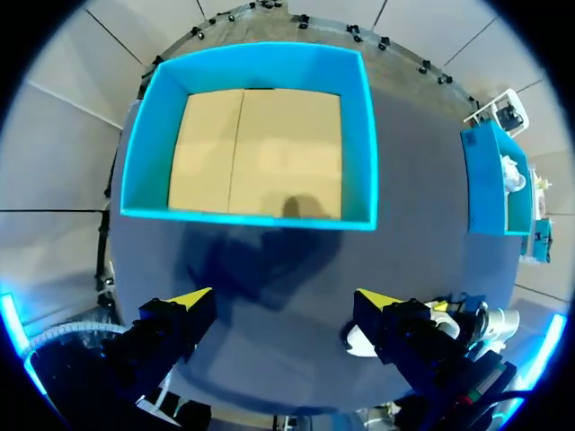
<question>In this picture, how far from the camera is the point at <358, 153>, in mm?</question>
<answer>about 261 millimetres</answer>
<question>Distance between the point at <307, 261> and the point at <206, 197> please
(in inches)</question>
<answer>about 9.2 inches</answer>
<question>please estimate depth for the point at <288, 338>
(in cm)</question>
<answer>about 36.0 centimetres</answer>
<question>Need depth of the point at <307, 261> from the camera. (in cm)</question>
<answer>about 35.6 centimetres</answer>
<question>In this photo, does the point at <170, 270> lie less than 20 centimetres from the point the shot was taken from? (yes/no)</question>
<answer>no</answer>
